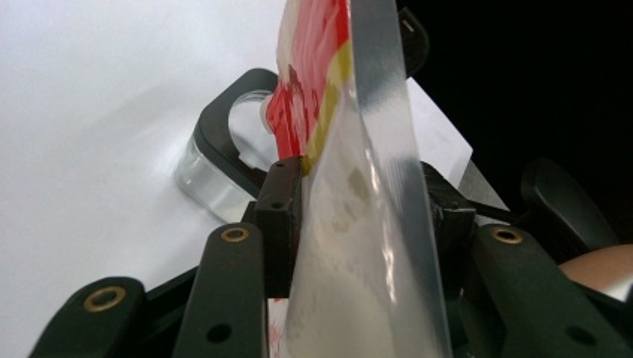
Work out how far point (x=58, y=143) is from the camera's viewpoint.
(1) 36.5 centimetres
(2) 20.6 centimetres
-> 2
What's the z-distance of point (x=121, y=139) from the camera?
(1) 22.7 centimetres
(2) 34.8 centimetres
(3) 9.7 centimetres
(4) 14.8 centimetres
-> 1
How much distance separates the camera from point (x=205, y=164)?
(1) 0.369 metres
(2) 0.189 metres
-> 2
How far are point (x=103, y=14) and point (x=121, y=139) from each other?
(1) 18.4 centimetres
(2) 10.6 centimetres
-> 2
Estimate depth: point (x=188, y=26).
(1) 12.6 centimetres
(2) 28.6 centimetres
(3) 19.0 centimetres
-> 2
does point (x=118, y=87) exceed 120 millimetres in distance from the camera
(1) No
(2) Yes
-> 2
